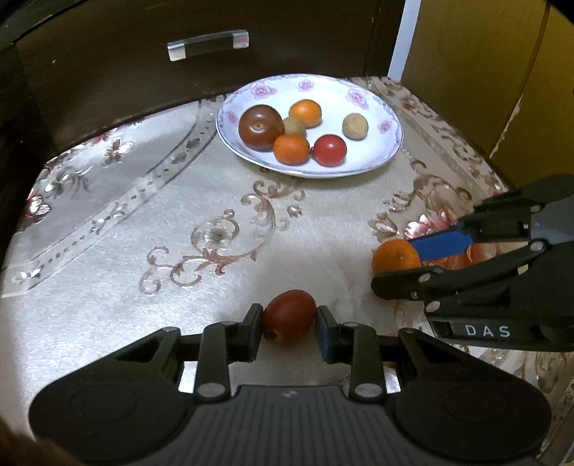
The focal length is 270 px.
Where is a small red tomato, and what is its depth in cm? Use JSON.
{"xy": [329, 149], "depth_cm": 21.4}
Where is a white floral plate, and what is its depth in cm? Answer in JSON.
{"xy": [339, 98], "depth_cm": 27.9}
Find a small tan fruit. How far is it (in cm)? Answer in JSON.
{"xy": [355, 127], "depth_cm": 23.9}
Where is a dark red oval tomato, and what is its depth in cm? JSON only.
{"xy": [260, 122], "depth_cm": 21.1}
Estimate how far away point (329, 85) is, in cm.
27.8
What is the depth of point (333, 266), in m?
0.192
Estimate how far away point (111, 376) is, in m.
0.054
